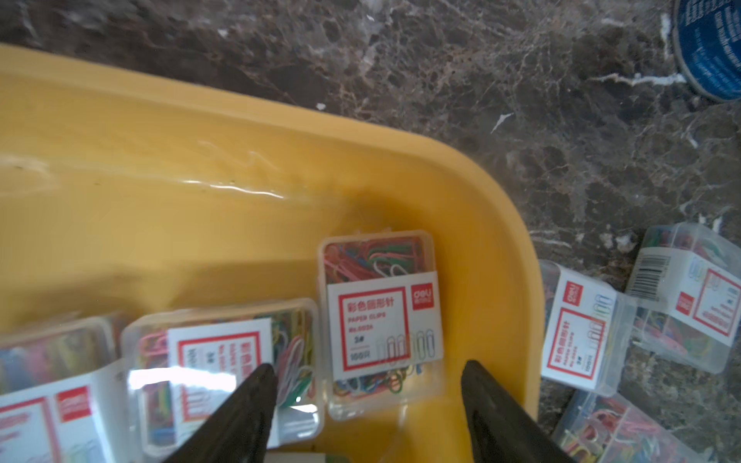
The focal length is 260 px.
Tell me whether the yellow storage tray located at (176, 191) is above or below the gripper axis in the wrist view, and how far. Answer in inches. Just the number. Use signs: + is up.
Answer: +2.0
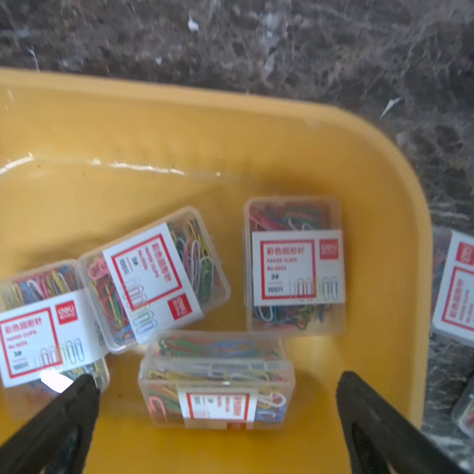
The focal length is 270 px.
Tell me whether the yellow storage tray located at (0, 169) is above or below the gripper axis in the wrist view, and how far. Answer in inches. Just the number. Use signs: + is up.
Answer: +1.9
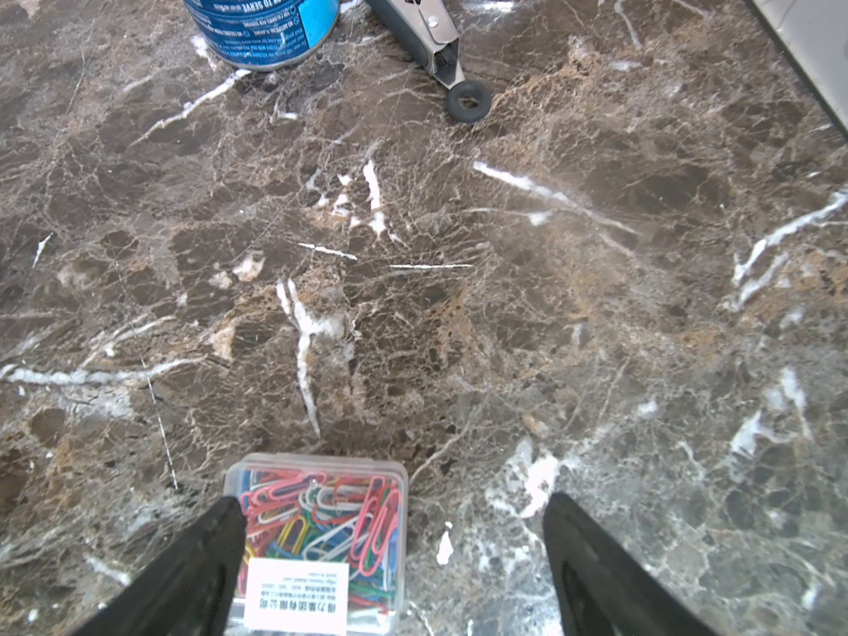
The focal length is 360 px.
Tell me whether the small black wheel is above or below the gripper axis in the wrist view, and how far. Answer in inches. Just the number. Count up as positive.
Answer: +3.7
